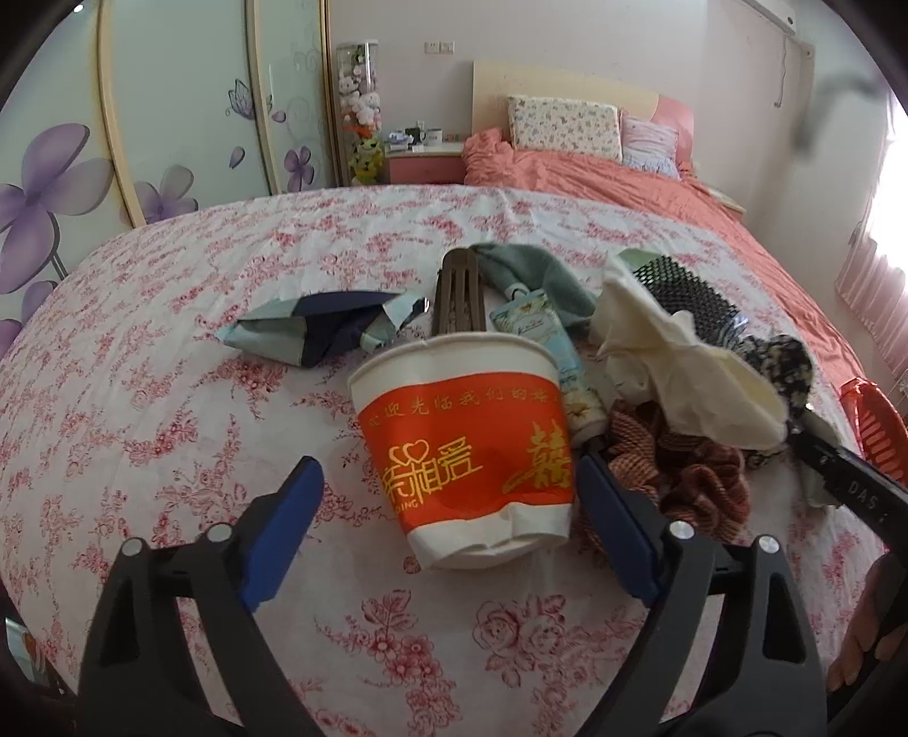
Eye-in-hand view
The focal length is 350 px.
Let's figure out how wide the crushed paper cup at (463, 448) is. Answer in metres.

0.073 m

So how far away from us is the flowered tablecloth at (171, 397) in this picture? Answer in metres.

0.167 m

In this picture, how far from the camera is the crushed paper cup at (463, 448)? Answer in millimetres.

119 mm

